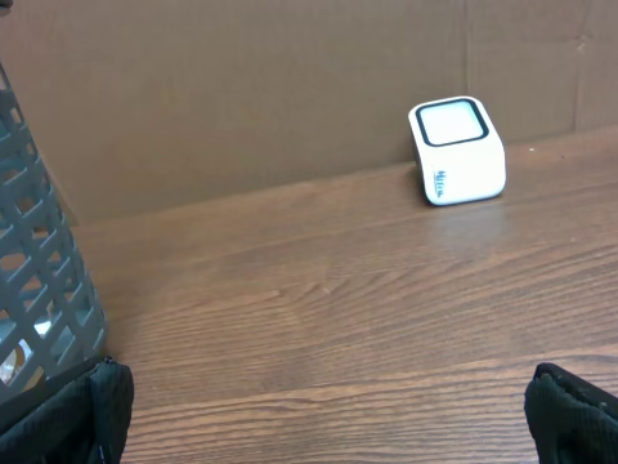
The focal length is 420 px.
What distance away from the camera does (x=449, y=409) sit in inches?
10.37

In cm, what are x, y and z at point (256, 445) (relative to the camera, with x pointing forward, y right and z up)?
(27.5, -3.4, -14.0)

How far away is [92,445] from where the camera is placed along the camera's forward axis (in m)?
0.086

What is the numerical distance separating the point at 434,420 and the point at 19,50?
2.277 feet

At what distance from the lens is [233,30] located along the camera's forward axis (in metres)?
0.549

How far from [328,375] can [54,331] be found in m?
0.191

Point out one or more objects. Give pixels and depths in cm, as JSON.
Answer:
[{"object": "cardboard wall", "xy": [233, 90], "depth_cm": 59.1}]

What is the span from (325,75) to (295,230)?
8.71 inches

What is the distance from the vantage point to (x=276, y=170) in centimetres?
65.0

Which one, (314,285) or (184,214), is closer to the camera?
(314,285)

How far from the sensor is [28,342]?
259mm

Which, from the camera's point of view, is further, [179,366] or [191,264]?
[191,264]

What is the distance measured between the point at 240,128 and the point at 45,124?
0.303 metres

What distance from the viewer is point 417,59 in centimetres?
54.7

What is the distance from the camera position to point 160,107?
617 millimetres

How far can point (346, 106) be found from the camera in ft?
1.930

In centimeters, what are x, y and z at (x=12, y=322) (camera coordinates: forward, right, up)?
(25.6, -17.9, -5.5)

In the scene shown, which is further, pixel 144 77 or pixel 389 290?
pixel 144 77
